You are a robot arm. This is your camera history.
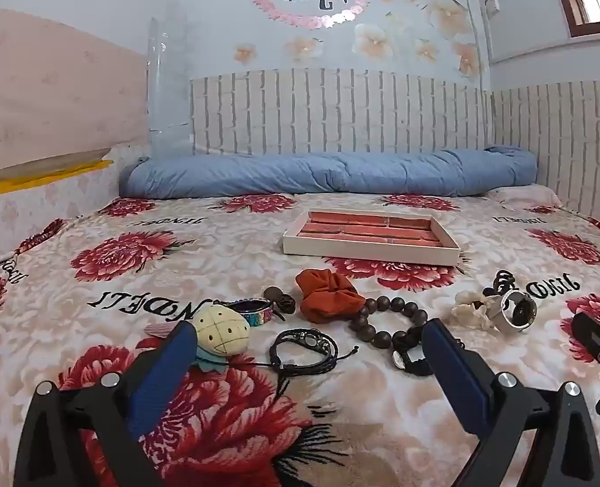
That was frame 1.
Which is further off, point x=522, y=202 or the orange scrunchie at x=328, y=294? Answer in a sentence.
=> Of point x=522, y=202 and the orange scrunchie at x=328, y=294, the camera is farther from point x=522, y=202.
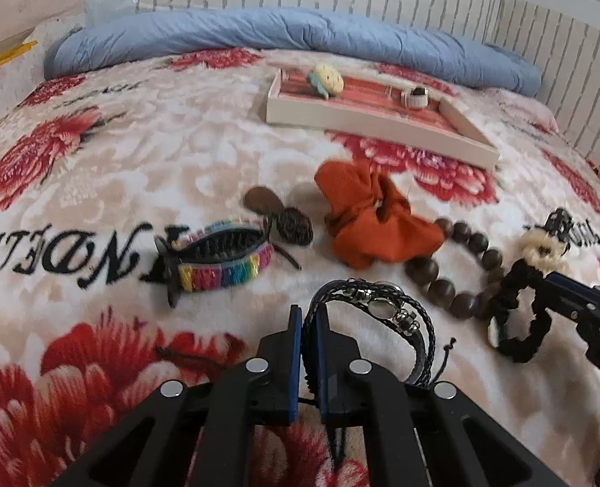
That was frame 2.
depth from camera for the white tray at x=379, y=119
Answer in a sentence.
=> The range from the camera to the white tray at x=379, y=119 is 0.289 metres.
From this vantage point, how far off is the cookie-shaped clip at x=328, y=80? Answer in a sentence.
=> The z-distance from the camera to the cookie-shaped clip at x=328, y=80 is 0.369 metres.
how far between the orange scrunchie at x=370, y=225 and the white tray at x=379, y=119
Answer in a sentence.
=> As the crow flies, the orange scrunchie at x=370, y=225 to the white tray at x=379, y=119 is 0.198 metres.
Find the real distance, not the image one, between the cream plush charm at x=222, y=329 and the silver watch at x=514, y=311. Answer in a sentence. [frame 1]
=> The distance of the cream plush charm at x=222, y=329 from the silver watch at x=514, y=311 is about 0.371 metres.
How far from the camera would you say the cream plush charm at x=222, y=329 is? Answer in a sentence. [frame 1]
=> The depth of the cream plush charm at x=222, y=329 is 0.247 metres.
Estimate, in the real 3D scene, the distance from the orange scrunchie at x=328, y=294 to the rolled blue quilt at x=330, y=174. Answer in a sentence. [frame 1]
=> The segment joining the orange scrunchie at x=328, y=294 and the rolled blue quilt at x=330, y=174 has a length of 0.806 metres.
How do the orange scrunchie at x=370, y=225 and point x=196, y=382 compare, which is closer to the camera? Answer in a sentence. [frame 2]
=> In the depth comparison of the orange scrunchie at x=370, y=225 and point x=196, y=382, the closer one is point x=196, y=382.
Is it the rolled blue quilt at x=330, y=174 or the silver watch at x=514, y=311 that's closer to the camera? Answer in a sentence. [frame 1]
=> Out of the rolled blue quilt at x=330, y=174 and the silver watch at x=514, y=311, closest to the camera is the silver watch.
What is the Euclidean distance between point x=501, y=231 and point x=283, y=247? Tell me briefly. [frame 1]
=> Straight-line distance, point x=501, y=231 to point x=283, y=247: 0.601 metres.
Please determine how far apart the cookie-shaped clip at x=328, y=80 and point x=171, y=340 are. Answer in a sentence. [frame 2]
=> The cookie-shaped clip at x=328, y=80 and point x=171, y=340 are 0.404 metres apart.
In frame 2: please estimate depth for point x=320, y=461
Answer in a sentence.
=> The distance from the camera to point x=320, y=461 comes out to 0.094 metres.
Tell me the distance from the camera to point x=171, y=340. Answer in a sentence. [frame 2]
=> Point x=171, y=340 sits 0.129 metres from the camera.
